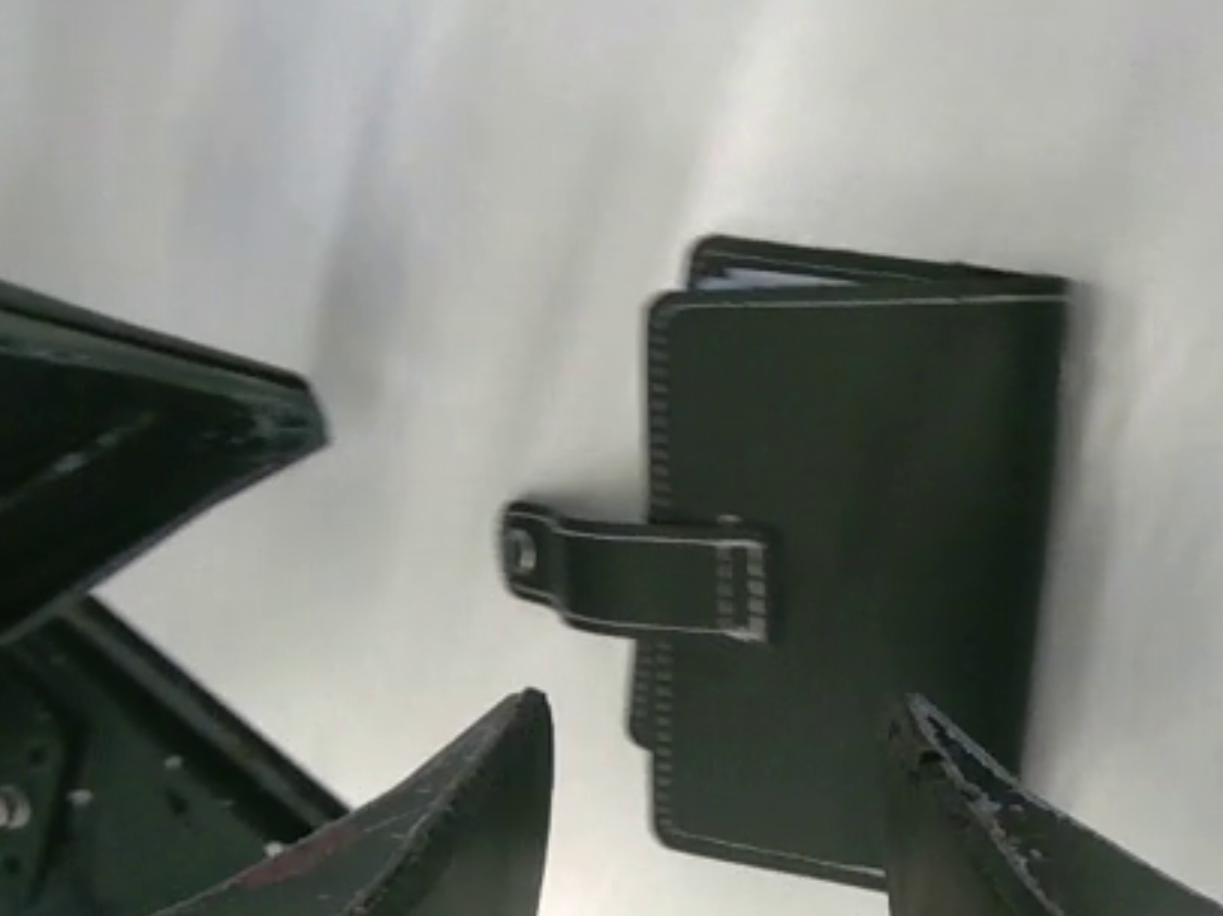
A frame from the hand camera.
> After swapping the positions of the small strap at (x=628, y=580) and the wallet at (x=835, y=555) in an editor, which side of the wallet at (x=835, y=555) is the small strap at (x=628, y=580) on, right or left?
right
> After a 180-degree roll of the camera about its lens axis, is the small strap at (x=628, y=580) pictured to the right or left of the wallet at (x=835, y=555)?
right
